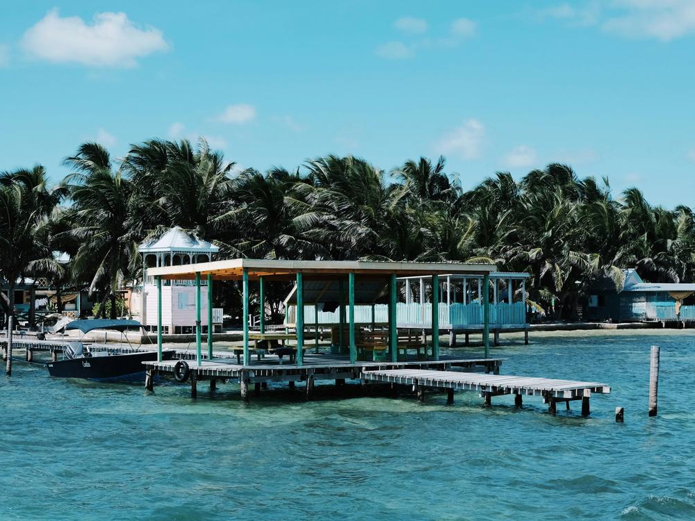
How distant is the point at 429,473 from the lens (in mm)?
16512

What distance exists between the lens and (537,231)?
218ft

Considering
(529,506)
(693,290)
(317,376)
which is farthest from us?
(693,290)

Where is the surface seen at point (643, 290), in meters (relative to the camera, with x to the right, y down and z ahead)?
(22.30, 2.23, 70.21)

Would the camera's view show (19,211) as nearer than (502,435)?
No

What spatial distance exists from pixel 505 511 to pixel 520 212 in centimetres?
5457

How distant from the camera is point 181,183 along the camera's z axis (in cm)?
5054

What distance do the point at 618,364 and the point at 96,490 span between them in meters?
26.9

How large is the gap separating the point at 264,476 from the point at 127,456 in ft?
10.9

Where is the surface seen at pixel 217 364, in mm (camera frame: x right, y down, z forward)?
(-3670, 2926, 26003)

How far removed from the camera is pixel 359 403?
2470 cm

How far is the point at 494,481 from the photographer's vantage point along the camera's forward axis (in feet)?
52.5

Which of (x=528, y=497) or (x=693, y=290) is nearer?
(x=528, y=497)

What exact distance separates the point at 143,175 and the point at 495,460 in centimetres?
4007

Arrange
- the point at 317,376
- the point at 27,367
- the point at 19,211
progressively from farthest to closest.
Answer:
the point at 19,211
the point at 27,367
the point at 317,376

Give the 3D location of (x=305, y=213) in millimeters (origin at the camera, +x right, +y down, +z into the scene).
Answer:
(-2464, -2747, 54153)

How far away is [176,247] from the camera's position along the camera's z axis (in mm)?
43118

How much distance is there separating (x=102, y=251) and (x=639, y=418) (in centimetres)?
3672

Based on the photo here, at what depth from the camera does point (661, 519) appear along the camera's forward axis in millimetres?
13880

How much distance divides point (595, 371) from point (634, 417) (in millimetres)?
12003

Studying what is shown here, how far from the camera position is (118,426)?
2129 cm

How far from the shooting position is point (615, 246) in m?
74.1

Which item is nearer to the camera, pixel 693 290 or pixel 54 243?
pixel 54 243
